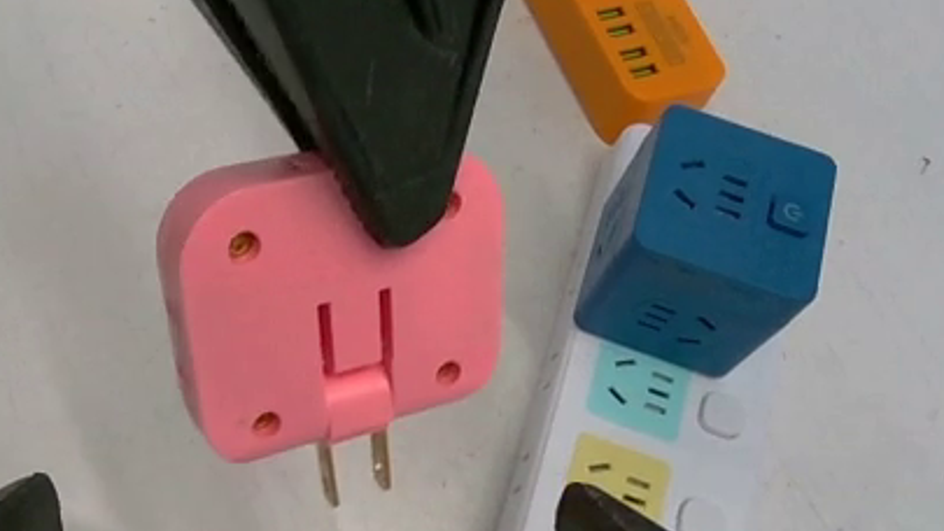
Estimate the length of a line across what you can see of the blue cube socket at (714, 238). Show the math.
Physical size ≈ 8.0 cm
Endpoints: (673, 361), (751, 129)
Size in pixels = √((751 - 673)² + (361 - 129)²) = 245 px
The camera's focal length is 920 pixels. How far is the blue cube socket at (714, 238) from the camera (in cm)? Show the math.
Distance from the camera = focal length · physical size / size in pixels = 920 · 8.0 / 245 = 30.0 cm
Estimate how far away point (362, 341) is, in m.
0.173
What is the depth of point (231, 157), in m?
0.375
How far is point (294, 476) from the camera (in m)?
0.331
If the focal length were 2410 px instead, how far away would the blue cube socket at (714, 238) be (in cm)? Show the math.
Distance from the camera = focal length · physical size / size in pixels = 2410 · 8.0 / 245 = 78.7 cm
